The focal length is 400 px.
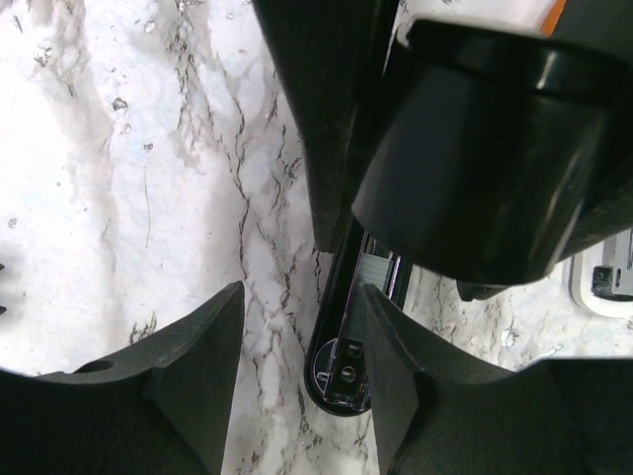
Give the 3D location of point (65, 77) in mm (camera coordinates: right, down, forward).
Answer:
(-122, -78, 192)

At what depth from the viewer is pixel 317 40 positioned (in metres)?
0.040

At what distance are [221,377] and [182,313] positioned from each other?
79 mm

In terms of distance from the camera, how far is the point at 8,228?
0.614 ft

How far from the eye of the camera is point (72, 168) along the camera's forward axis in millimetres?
189

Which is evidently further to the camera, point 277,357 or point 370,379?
point 277,357

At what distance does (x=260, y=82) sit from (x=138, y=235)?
0.093 metres

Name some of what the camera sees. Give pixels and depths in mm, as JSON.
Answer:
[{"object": "silvery ribbed staple strip", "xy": [376, 270], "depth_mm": 169}, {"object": "metal inner channel", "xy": [342, 344], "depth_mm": 169}]

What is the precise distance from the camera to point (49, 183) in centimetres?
18.8

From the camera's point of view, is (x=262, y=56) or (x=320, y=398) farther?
(x=262, y=56)

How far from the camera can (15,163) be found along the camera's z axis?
189mm

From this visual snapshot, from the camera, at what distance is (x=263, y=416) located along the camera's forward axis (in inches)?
7.03

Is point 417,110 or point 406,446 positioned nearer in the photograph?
point 417,110

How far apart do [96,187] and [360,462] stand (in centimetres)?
17.6

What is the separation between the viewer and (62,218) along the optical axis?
0.187 meters

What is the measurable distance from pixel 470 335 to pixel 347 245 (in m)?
0.071

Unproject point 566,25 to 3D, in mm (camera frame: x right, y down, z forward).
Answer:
(41, -35, 64)

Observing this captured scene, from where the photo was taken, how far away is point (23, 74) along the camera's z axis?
0.193 metres
